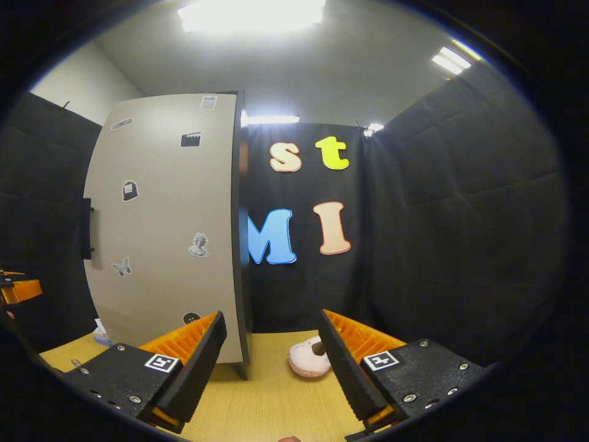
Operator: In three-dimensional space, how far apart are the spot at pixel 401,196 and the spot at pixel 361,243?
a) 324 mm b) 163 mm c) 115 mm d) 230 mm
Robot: a
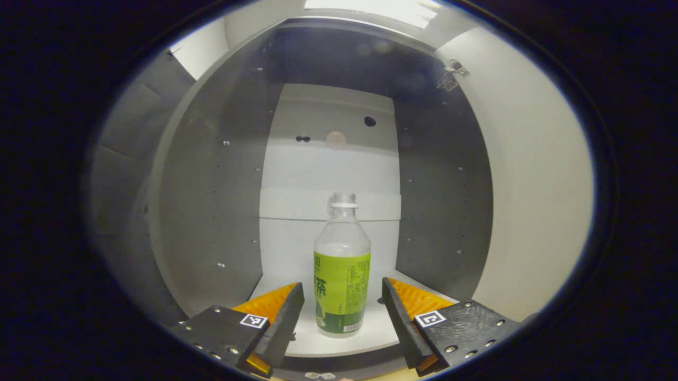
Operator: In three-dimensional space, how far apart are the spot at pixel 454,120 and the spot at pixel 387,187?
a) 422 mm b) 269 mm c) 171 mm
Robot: b
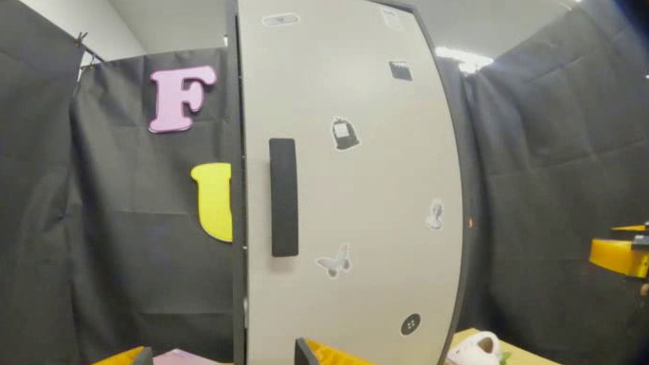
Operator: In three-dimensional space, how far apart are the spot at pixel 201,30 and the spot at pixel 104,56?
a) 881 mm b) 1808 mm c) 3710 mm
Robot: b
